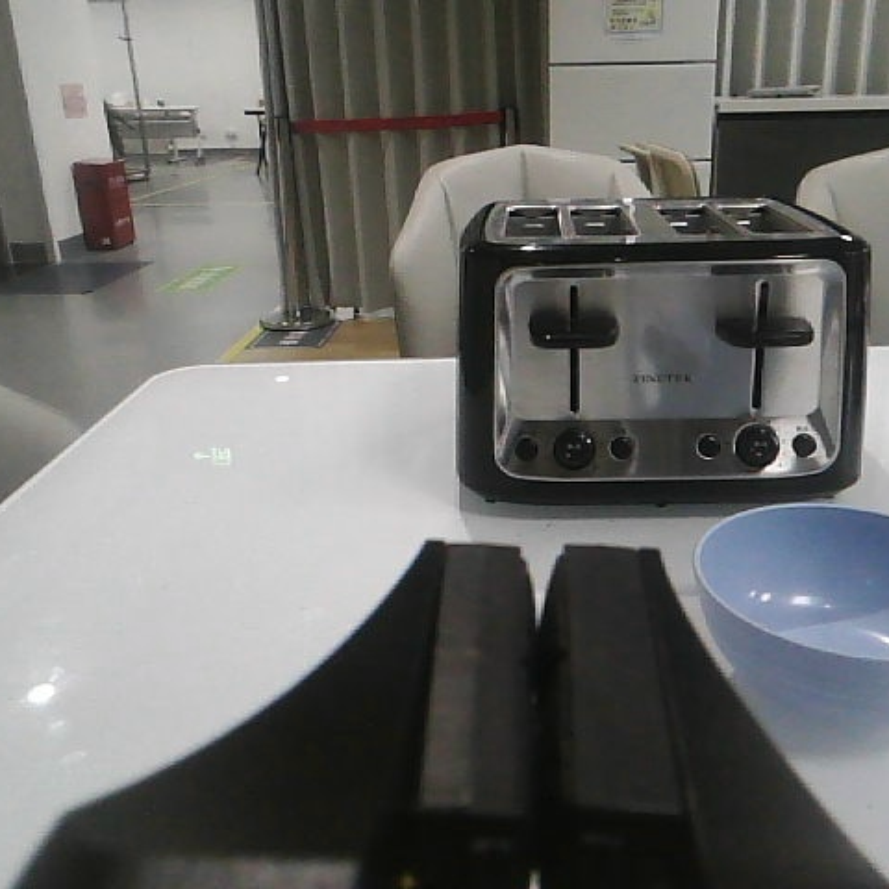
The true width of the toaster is 10.0 inches.
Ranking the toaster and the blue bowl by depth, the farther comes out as the toaster.
